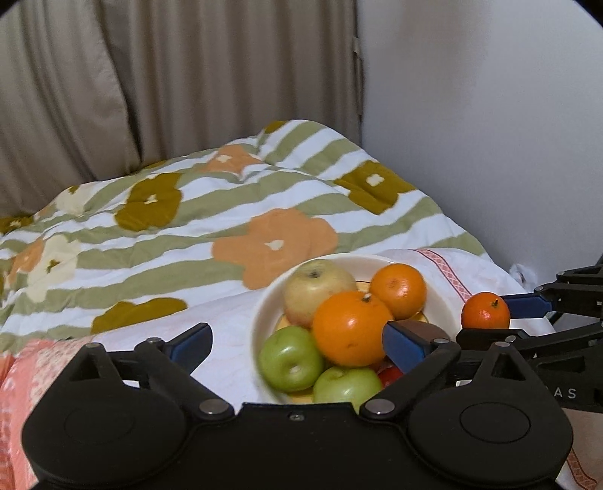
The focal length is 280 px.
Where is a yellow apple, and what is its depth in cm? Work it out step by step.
Location: (317, 290)
Endpoints: (284, 313), (342, 267)
Apparent span = √((342 - 284)² + (313 - 267)²) = 74 px
Actual span ≈ 6.5 cm
Depth = focal length · actual span / apparent span = 280 · 6.5 / 74 = 24.6 cm
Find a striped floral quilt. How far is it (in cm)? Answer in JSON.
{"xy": [226, 211], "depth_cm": 72.2}
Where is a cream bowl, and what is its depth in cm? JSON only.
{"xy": [264, 302], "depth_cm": 26.5}
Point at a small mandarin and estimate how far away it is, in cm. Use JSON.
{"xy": [485, 309], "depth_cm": 15.7}
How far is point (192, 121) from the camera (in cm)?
105.6
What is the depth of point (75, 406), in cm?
4.7
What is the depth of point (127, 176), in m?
0.887
